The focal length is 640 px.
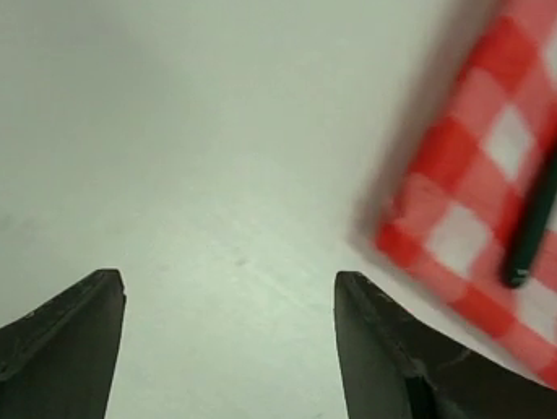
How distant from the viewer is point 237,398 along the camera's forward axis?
25.3cm

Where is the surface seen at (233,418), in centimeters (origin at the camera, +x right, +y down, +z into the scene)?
(-1.8, 8.3, 25.2)

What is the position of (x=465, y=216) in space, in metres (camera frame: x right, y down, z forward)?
(0.082, 0.003, 0.280)

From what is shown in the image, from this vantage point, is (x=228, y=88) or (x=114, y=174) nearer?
(x=114, y=174)

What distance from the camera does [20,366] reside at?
0.086m

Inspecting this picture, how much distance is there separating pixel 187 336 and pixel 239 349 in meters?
0.023

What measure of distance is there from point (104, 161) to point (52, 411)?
0.152 m

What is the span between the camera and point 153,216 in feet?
0.798

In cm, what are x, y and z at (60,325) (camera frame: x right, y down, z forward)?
(-3.6, 1.9, 10.3)

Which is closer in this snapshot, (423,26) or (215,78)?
(215,78)

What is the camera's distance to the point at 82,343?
112 mm

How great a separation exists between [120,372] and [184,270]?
45 mm

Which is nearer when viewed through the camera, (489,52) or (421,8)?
(489,52)

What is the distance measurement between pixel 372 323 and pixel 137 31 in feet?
0.586

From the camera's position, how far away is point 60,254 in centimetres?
22.7

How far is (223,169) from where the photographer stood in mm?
257

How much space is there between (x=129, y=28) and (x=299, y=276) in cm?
12.1

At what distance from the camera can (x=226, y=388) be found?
251 millimetres

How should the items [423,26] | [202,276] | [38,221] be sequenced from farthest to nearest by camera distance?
[423,26] > [202,276] > [38,221]

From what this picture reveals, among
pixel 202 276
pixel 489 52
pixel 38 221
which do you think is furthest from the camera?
pixel 489 52

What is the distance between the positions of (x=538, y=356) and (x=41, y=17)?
0.261m

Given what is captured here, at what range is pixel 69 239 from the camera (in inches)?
9.01

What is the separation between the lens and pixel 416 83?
302mm
